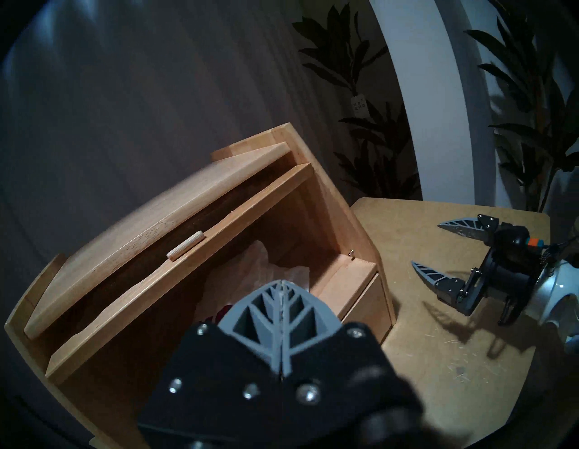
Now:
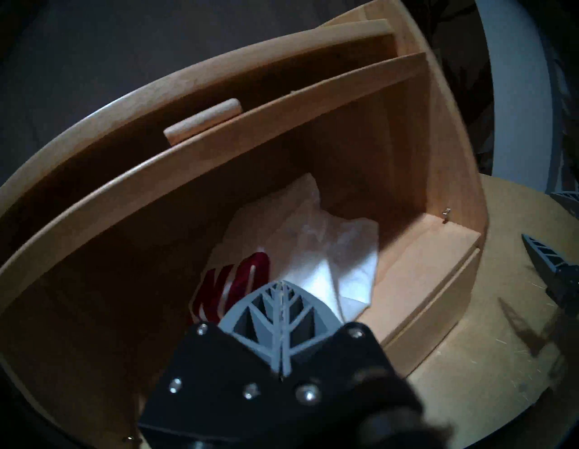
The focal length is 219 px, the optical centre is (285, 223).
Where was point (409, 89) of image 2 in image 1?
[307, 183]
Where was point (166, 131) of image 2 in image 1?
[167, 255]
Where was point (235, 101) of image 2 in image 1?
[200, 232]
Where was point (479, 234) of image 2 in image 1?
[374, 263]
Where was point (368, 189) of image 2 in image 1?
[303, 241]
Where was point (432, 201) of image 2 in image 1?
[341, 246]
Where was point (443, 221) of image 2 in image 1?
[352, 258]
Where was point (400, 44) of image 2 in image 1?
[296, 157]
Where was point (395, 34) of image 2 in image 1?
[292, 152]
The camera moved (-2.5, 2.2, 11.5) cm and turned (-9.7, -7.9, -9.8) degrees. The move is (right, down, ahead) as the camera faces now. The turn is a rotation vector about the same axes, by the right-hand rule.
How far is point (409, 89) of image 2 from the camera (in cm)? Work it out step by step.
In image 1: (307, 183)
Lens distortion: too large to triangulate
Depth ≈ 18.1 cm
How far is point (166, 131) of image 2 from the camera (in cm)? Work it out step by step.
In image 1: (167, 255)
Lens distortion: too large to triangulate
Depth ≈ 9.9 cm
